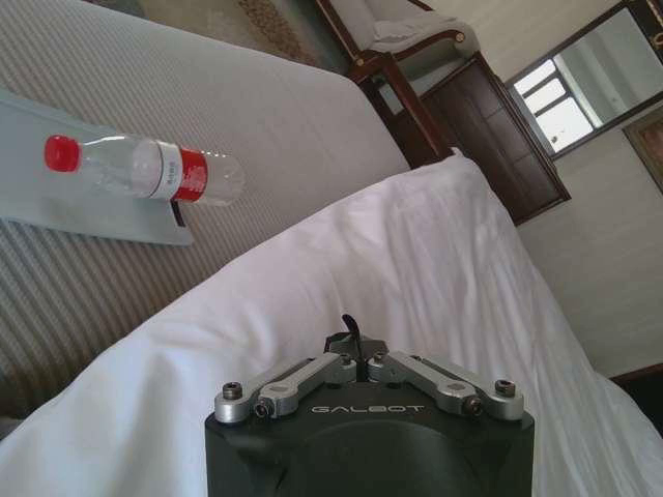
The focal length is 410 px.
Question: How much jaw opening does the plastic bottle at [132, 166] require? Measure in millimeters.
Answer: Close to 60 millimeters.

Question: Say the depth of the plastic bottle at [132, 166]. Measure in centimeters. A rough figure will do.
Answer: I'd estimate 40 centimeters.

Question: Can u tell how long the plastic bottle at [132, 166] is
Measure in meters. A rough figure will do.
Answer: I'd guess 0.21 meters.

